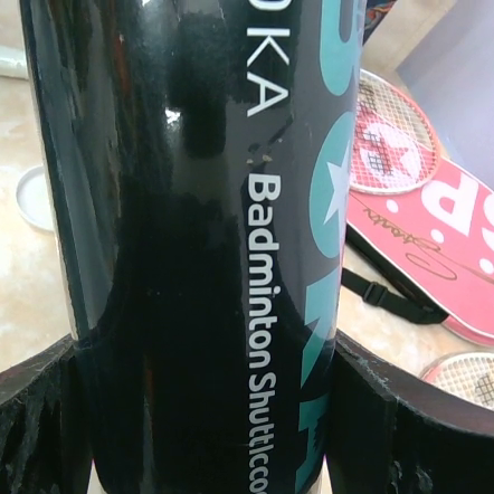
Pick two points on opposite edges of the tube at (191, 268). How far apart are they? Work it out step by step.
Physical size ≈ 5.9 cm
Edges: (64, 268), (340, 268)
Apparent size = 340 − 64 = 276 px
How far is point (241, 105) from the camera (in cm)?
7.0
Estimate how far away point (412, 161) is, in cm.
56.6
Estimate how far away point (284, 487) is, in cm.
10.5
